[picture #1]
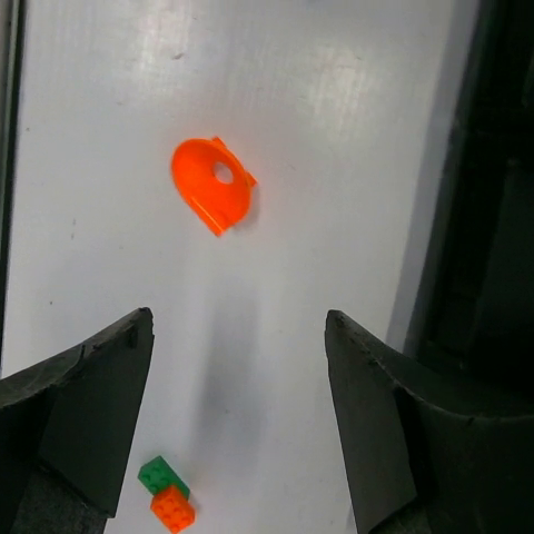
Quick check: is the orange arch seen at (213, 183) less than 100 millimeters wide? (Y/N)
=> Y.
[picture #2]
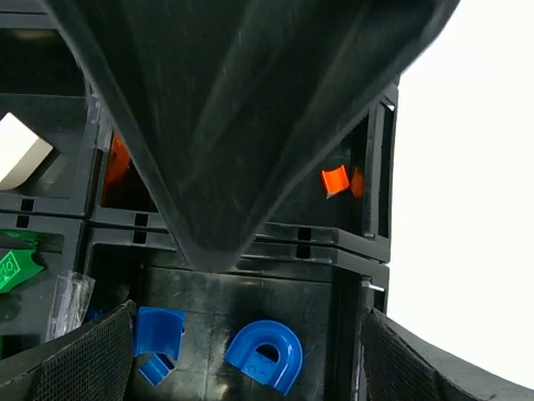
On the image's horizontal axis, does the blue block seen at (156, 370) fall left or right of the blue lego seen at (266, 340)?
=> Left.
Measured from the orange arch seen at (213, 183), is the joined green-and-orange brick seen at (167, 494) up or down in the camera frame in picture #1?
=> Down.
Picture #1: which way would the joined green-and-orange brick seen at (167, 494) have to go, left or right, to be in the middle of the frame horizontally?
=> Right.
